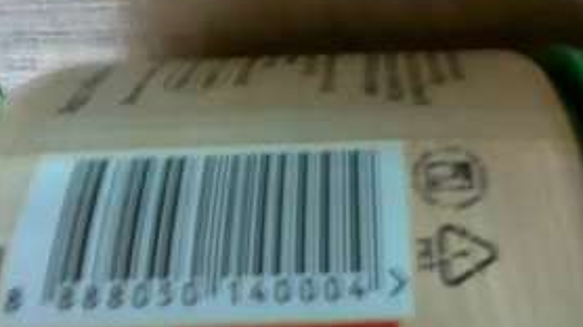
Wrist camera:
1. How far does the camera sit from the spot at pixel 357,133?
7.1cm
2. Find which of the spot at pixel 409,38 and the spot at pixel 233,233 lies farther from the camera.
the spot at pixel 409,38
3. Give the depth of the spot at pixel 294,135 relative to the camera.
7.2cm
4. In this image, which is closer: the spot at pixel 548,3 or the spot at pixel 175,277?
the spot at pixel 175,277
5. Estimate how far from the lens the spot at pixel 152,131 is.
7.5cm
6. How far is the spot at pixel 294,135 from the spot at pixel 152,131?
1.5cm
